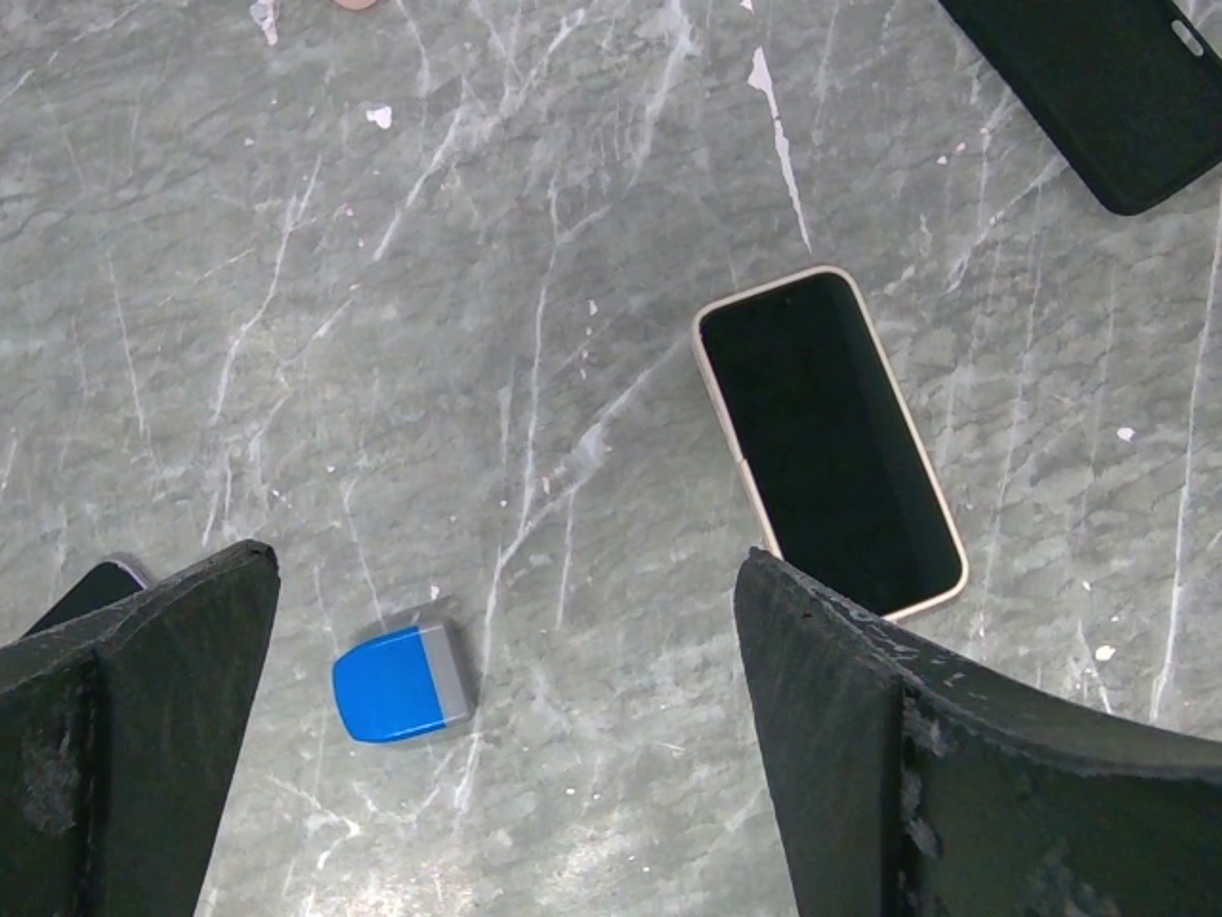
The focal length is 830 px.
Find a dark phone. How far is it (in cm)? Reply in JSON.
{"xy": [793, 363], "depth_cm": 35.4}
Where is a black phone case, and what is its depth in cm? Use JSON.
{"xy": [1142, 106], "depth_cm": 36.7}
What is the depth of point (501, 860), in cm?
34.8
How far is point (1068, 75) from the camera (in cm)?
37.0
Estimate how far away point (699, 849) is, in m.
0.345
